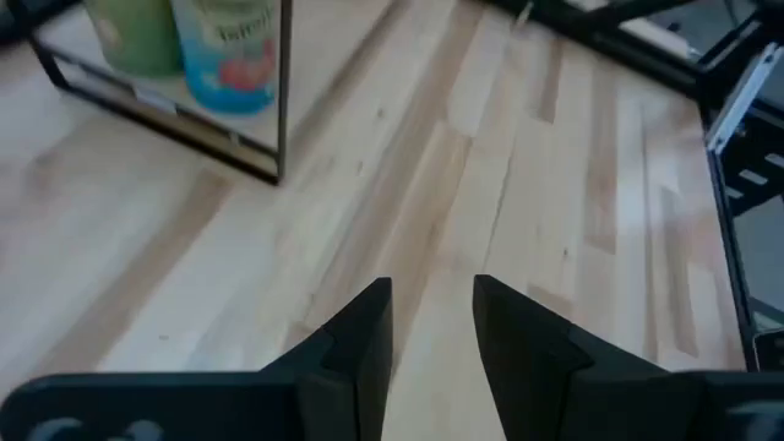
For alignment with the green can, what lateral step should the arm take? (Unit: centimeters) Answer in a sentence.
The left-right offset of the green can with respect to the end effector is 19 cm left.

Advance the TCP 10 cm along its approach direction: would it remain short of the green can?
Yes

